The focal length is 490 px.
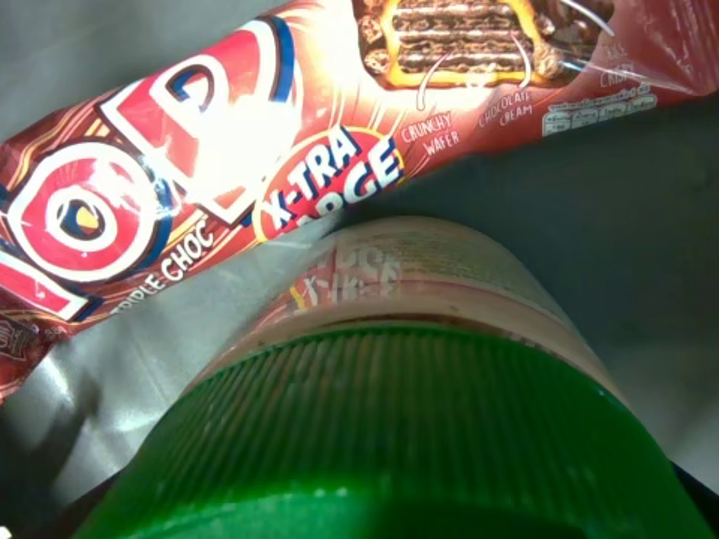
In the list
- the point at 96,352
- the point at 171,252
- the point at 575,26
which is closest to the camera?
the point at 575,26

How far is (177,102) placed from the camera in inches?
3.33

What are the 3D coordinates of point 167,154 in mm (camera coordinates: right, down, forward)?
(-34, -20, 87)

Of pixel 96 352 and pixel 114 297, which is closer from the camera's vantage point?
pixel 114 297

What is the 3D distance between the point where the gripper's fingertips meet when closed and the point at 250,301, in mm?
48

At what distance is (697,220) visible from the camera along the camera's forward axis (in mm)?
99

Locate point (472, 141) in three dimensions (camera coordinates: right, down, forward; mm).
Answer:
(20, -23, 85)

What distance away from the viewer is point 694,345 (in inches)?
4.21

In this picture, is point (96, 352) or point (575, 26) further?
point (96, 352)

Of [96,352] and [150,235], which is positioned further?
[96,352]

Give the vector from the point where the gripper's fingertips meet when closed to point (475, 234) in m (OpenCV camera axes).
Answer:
(0.020, -0.042, 0.010)

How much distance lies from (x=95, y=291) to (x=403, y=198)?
67mm

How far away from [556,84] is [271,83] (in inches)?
1.87

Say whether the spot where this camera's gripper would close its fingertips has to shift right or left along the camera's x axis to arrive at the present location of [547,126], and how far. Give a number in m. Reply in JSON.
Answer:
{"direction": "right", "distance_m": 0.028}

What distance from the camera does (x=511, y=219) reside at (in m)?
0.105

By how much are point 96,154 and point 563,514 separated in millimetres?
91

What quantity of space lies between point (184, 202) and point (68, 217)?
2.3 centimetres

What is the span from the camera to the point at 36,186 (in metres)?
0.092

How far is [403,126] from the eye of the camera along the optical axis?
0.082 metres

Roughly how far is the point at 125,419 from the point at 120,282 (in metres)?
0.053

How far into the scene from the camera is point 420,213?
0.107 metres

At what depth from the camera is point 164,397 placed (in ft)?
0.433

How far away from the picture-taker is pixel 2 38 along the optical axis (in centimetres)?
10.8

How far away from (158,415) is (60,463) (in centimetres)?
3.0

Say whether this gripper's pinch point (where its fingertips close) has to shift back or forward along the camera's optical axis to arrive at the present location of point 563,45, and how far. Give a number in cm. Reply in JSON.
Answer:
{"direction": "back", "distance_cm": 1.8}

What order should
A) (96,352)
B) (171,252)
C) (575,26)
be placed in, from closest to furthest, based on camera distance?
(575,26) < (171,252) < (96,352)

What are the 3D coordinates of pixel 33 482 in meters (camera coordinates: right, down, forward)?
(-0.085, 0.056, 0.132)
